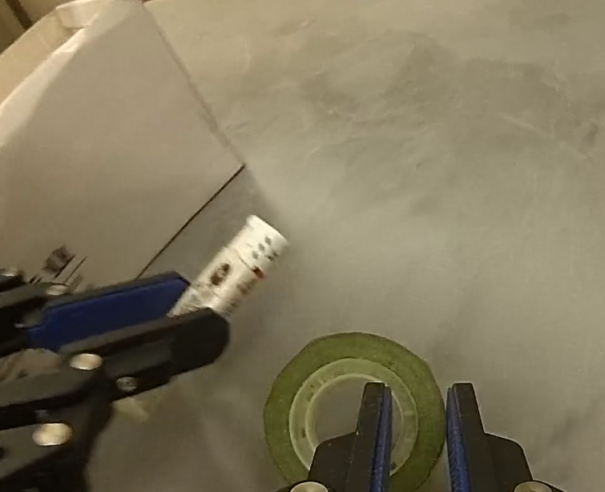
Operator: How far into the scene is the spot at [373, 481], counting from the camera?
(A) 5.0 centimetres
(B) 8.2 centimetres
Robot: (B) 8.2 centimetres
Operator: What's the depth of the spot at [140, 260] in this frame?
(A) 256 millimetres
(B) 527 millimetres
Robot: (A) 256 millimetres
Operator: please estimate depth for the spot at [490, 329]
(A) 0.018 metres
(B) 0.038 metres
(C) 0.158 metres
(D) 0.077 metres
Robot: (C) 0.158 metres
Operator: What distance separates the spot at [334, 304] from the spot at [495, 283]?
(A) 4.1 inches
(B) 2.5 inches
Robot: (B) 2.5 inches
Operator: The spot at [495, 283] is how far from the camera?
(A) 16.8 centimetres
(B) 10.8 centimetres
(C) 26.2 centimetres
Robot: (A) 16.8 centimetres
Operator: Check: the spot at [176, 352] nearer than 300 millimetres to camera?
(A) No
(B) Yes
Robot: (B) Yes
